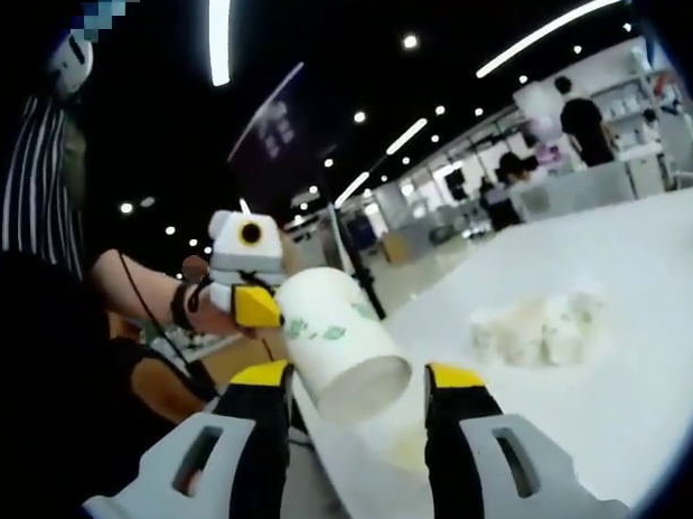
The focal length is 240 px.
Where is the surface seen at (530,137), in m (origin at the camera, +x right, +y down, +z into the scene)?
(2.137, -1.462, 1.879)

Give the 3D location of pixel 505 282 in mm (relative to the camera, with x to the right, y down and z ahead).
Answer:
(434, 62, 543)

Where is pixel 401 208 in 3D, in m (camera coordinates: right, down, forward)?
(1.242, -1.162, 5.211)

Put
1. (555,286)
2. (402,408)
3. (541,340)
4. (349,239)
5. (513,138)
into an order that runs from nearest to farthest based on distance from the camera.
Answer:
(541,340) → (402,408) → (555,286) → (349,239) → (513,138)

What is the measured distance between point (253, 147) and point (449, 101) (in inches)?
173.95

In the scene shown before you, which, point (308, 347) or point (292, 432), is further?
point (292, 432)

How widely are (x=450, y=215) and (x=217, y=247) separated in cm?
534.2

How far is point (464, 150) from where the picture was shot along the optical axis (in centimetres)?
452.5

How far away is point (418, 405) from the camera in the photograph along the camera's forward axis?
1.010 feet

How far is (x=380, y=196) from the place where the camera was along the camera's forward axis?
529.6cm

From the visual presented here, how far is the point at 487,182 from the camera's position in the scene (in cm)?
432.0

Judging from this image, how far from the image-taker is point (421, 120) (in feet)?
12.625

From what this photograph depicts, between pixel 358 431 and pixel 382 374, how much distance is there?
0.283 m

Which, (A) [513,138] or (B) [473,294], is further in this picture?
(A) [513,138]

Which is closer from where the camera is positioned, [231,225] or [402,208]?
[231,225]

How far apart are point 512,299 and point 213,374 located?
2.121 metres

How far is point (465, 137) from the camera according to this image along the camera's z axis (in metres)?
4.433

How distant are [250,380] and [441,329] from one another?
0.511 meters

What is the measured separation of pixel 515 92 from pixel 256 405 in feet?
18.641

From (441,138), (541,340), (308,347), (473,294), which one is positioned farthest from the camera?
(441,138)

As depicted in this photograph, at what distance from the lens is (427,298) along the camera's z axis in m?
0.742

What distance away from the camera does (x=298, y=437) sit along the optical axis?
315mm

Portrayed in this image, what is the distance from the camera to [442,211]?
495.1cm
